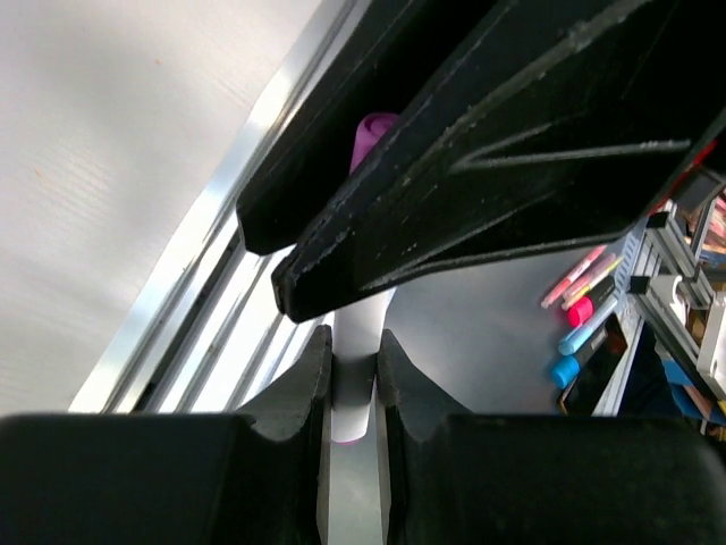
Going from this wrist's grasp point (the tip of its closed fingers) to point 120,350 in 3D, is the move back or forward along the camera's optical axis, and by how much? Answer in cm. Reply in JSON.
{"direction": "forward", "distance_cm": 11.0}

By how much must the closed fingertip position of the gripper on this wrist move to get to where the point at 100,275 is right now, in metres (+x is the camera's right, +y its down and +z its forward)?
(-0.150, -0.020, 0.102)

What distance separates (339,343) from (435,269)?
4.4 cm

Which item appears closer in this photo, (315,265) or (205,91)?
(315,265)

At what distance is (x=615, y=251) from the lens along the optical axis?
23.73 inches

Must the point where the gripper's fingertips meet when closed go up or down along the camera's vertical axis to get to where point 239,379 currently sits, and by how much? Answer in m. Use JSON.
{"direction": "down", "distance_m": 0.051}

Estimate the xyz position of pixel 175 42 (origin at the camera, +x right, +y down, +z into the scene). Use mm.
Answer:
(-116, -144, 269)

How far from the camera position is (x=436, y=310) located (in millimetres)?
407

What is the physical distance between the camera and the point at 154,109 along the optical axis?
0.865ft

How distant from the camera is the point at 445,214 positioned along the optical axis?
75 mm

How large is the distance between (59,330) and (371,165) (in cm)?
24.9

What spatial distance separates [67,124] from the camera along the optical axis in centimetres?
23.9

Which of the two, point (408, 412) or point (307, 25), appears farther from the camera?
point (307, 25)

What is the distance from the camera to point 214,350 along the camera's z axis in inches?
11.46

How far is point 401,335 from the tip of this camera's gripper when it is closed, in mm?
240

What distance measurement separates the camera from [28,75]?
0.228m

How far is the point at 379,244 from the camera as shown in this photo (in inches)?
2.78

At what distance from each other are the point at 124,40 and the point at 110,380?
198mm

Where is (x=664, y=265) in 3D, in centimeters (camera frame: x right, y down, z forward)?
(48.3, -1.9, 70.6)

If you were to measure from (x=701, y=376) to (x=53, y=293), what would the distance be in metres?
0.923

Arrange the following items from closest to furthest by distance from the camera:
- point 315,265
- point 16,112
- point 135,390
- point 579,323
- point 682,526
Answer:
point 682,526
point 315,265
point 16,112
point 135,390
point 579,323

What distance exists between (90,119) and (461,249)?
248 millimetres

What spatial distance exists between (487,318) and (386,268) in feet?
1.291

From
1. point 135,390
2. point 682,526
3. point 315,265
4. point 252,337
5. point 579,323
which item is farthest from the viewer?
point 579,323

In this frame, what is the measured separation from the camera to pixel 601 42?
2.50 inches

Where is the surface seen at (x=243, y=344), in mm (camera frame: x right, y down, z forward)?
(-83, 46, 302)

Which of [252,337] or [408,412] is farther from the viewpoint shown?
[252,337]
